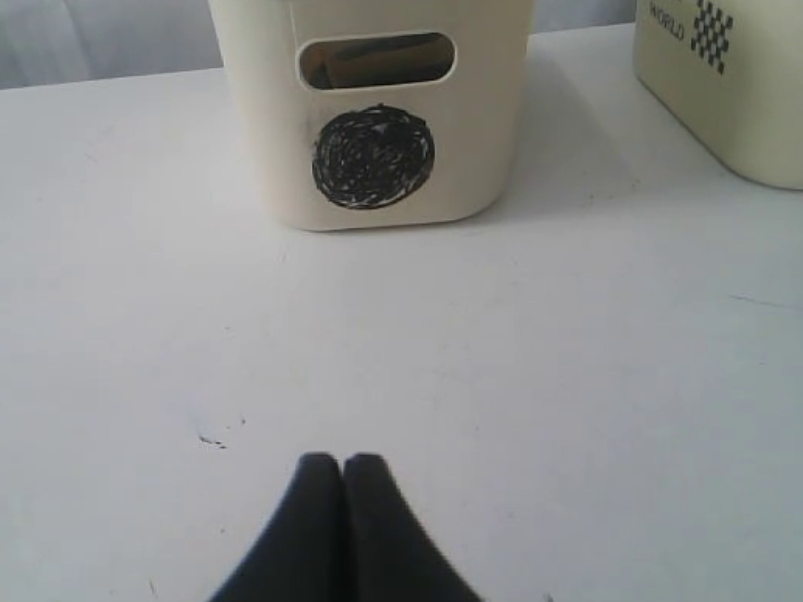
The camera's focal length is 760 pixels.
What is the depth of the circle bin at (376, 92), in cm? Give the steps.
Actual span ≈ 13.9 cm
Opposite edges: (233, 99), (519, 99)
Span in the image = 519 − 233 = 286 px
Depth = focal length × actual span ÷ span in the image = 760 × 13.9 ÷ 286 = 36.9 cm
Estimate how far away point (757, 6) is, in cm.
35.8
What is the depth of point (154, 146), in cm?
55.8
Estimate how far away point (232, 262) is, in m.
0.416
